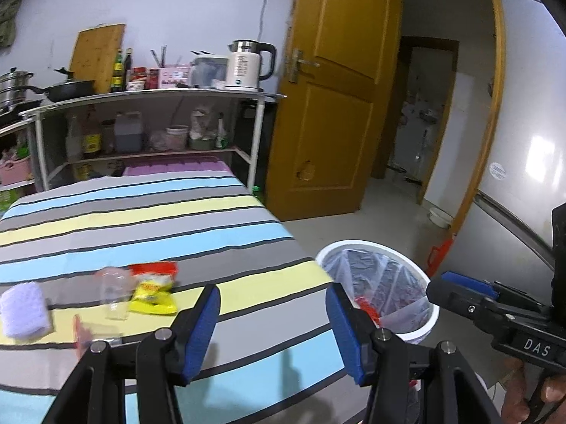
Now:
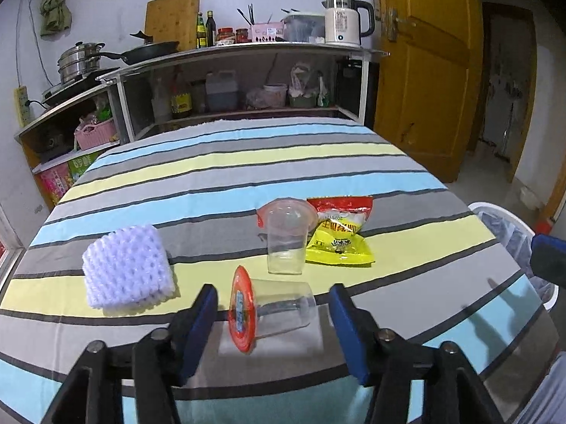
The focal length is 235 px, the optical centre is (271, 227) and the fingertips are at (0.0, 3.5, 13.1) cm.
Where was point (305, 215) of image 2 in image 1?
[127, 277]
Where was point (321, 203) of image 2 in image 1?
[139, 268]
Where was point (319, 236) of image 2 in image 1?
[138, 292]
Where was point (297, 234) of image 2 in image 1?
[124, 291]
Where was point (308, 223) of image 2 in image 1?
[129, 283]
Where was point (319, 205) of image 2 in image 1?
[138, 269]
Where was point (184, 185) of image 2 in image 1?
[65, 244]
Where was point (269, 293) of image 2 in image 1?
[99, 332]
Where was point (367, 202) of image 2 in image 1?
[174, 266]
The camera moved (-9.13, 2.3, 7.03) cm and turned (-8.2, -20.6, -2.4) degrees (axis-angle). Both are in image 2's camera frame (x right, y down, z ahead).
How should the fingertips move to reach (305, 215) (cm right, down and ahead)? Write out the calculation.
Match in image 1: (127, 277)
Lens distortion: too large to triangulate
Estimated depth ≈ 16.3 cm
Right of the camera = (x - centre x) * depth / focal length = (305 - 271) * 16.3 / 235 = 2.4 cm
Down from the camera = (y - centre y) * depth / focal length = (215 - 227) * 16.3 / 235 = -0.8 cm
Offset = (right, down, depth) - fingertips = (2.4, -0.8, 16.3) - (0.0, 3.5, 13.1) = (2.4, -4.3, 3.2) cm
Between the fingers? no
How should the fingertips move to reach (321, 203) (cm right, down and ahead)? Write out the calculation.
Match in image 1: (139, 268)
Lens distortion: too large to triangulate
Estimated depth ≈ 17.7 cm
Right of the camera = (x - centre x) * depth / focal length = (321 - 271) * 17.7 / 235 = 3.8 cm
Down from the camera = (y - centre y) * depth / focal length = (203 - 227) * 17.7 / 235 = -1.8 cm
Offset = (right, down, depth) - fingertips = (3.8, -1.8, 17.7) - (0.0, 3.5, 13.1) = (3.8, -5.3, 4.6) cm
Between the fingers? no
